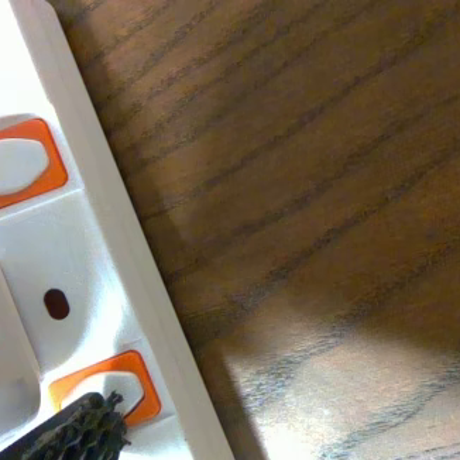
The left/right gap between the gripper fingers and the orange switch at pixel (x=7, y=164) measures 0.059 m left.
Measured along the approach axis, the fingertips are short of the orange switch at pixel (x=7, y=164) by 0.024 m.
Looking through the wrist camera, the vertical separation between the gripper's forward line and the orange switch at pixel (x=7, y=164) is 0.048 m up.
